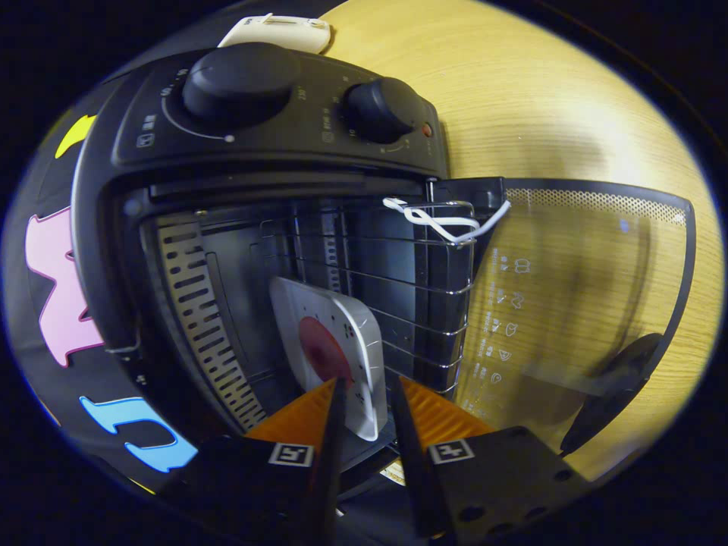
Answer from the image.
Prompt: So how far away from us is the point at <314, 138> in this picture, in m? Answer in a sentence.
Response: The point at <314, 138> sits 0.075 meters from the camera.

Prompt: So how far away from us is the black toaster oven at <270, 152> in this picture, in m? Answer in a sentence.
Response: The black toaster oven at <270, 152> sits 0.066 meters from the camera.

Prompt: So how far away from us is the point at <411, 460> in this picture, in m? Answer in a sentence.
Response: The point at <411, 460> sits 0.059 meters from the camera.

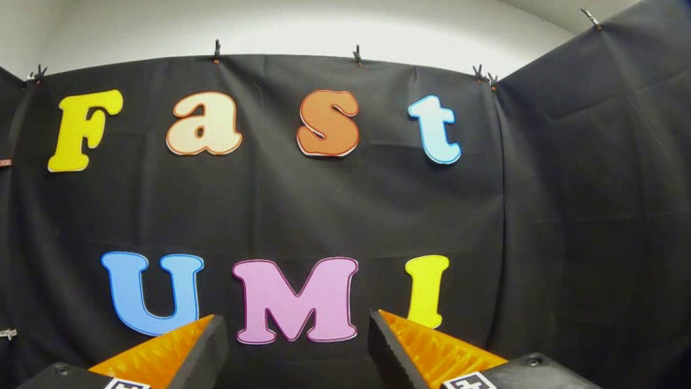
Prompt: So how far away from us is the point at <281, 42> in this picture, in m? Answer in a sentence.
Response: The point at <281, 42> sits 1.030 meters from the camera.

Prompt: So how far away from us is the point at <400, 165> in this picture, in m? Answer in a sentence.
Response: The point at <400, 165> sits 0.985 meters from the camera.

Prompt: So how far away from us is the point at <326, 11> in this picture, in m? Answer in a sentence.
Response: The point at <326, 11> sits 1.131 meters from the camera.

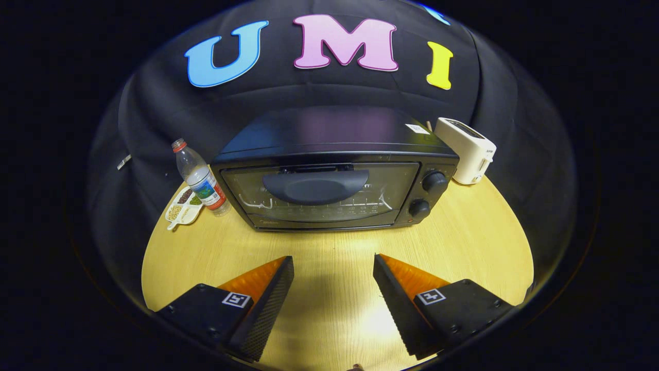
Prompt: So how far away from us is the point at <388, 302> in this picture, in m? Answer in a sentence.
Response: The point at <388, 302> sits 0.092 meters from the camera.

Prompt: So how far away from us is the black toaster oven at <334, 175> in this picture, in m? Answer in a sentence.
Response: The black toaster oven at <334, 175> sits 0.158 meters from the camera.

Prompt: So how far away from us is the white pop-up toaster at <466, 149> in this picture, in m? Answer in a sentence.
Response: The white pop-up toaster at <466, 149> sits 0.332 meters from the camera.

